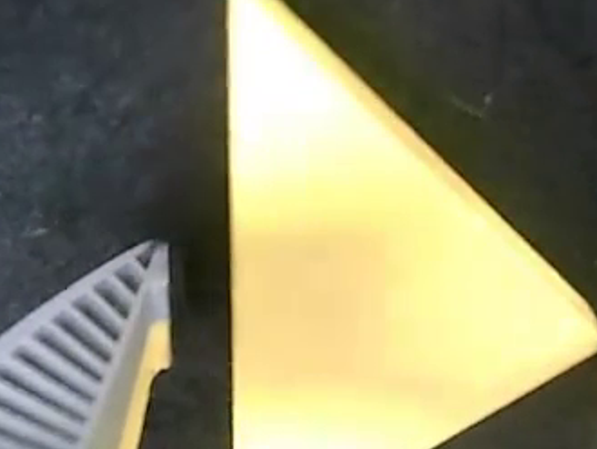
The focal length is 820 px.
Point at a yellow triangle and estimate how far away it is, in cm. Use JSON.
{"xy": [398, 315], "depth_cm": 10.7}
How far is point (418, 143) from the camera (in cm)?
9.9
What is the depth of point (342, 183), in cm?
9.8
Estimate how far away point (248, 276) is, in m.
0.11
